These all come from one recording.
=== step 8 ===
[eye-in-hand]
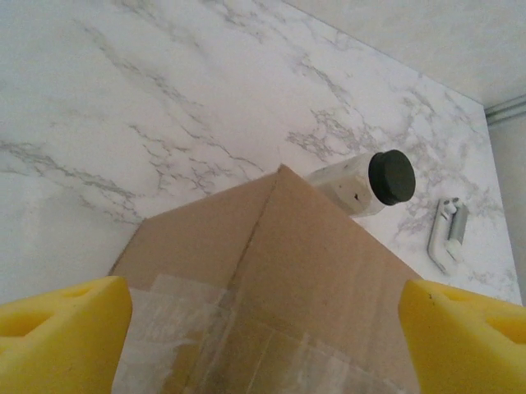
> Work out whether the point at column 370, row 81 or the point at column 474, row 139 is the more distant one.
The point at column 474, row 139.
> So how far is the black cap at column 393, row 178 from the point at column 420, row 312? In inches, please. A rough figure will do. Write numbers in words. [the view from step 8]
Seven inches.
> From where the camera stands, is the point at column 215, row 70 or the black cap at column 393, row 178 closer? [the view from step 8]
The black cap at column 393, row 178.
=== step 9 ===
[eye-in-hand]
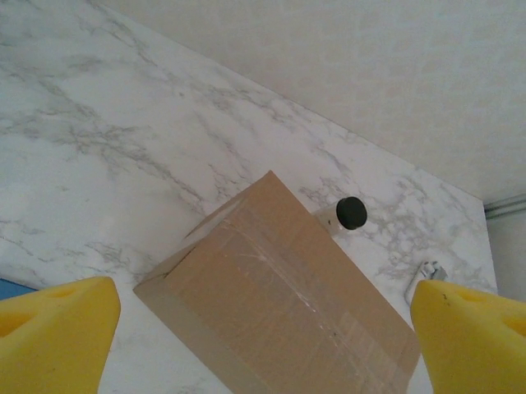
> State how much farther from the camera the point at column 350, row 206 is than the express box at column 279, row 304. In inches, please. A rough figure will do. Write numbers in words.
Six inches.
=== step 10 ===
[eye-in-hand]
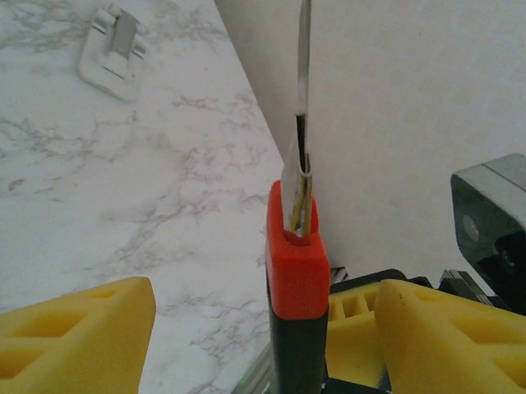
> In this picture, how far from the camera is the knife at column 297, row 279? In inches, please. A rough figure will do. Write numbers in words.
Three inches.
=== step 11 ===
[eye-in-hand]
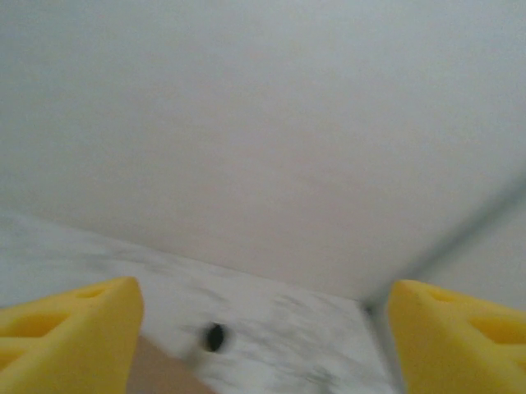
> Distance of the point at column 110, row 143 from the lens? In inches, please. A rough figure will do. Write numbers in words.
Twenty inches.
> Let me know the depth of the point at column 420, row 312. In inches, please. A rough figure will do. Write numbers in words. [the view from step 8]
Three inches.
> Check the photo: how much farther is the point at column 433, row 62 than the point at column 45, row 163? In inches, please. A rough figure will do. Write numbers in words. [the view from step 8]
Twelve inches.
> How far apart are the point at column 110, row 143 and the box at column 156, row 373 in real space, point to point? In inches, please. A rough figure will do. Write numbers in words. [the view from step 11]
Fourteen inches.
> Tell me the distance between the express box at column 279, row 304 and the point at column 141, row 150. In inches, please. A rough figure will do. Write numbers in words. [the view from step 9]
Eleven inches.
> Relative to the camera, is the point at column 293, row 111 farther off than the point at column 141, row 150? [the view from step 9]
Yes.
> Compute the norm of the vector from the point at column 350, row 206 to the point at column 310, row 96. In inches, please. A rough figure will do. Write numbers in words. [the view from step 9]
Ten inches.
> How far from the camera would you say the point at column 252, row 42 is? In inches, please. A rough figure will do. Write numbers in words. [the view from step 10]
Twenty-five inches.
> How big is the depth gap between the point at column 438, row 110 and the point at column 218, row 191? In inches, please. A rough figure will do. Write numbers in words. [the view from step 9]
Four inches.
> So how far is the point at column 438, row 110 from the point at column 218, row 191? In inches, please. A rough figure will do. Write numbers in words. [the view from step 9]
Sixteen inches.
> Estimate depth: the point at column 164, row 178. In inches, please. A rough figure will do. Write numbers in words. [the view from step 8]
Ten inches.
